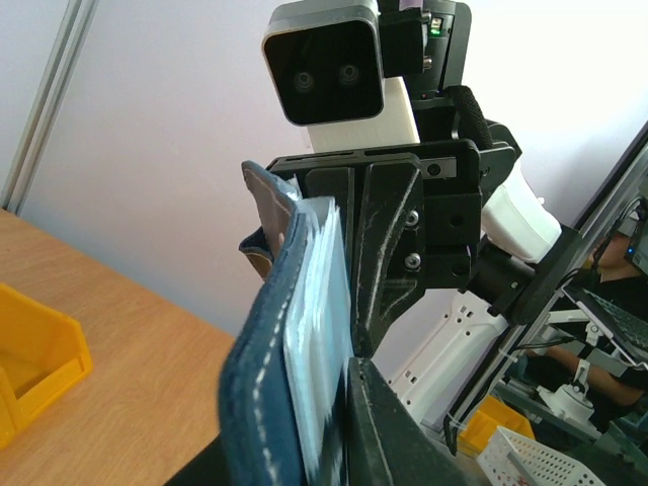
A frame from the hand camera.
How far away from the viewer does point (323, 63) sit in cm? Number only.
14.5
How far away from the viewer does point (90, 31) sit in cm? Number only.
73.1
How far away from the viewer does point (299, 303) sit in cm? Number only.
6.7
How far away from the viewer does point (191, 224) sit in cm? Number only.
78.4
